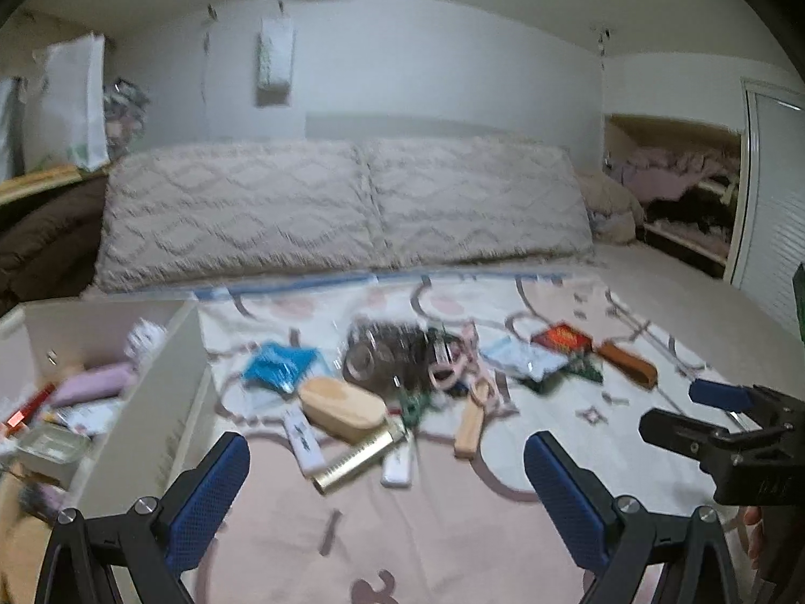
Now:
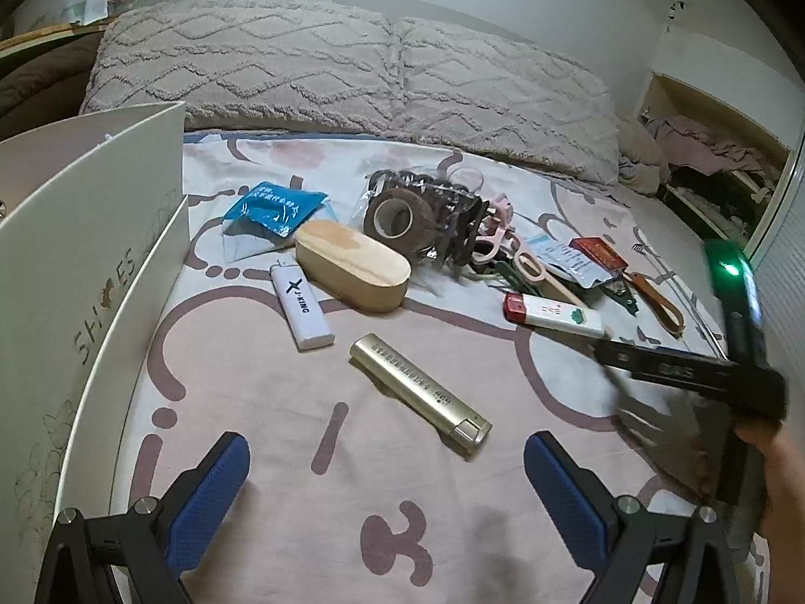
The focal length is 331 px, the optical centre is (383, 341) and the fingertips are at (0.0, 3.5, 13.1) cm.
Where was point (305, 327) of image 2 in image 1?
[308, 460]
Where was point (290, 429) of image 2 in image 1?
[302, 528]
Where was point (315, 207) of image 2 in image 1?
[311, 361]
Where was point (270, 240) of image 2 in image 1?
[279, 392]
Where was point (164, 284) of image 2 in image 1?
[203, 431]
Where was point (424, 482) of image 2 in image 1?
[395, 557]
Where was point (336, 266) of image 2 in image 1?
[329, 415]
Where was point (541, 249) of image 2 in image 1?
[502, 354]
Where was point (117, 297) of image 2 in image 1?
[176, 448]
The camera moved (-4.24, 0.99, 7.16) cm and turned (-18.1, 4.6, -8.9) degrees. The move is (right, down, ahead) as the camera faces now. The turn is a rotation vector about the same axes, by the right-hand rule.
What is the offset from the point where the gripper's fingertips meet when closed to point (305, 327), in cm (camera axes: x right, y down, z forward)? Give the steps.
Same point in image 1: (308, 460)
Lens distortion: too large to triangulate
Depth by eye ≈ 17.4 cm
Right of the camera = (x − centre x) × depth ÷ focal length = (305 − 383) × 17.4 ÷ 331 = -4.1 cm
Down from the camera = (y − centre y) × depth ÷ focal length = (327 − 341) × 17.4 ÷ 331 = -0.7 cm
Offset = (right, down, depth) − fingertips = (-4.1, -0.7, 17.4) − (0.0, 3.5, 13.1) = (-4.1, -4.2, 4.3) cm
Is that point where the fingertips would close? no
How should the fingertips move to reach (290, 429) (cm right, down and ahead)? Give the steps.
Same point in image 1: (302, 528)
Lens distortion: too large to triangulate
Depth by eye ≈ 14.1 cm
Right of the camera ≈ -4.2 cm
Down from the camera ≈ 4.0 cm
Offset = (right, down, depth) − fingertips = (-4.2, 4.0, 14.1) − (0.0, 3.5, 13.1) = (-4.2, 0.5, 1.0) cm
Is that point where the fingertips would close? maybe
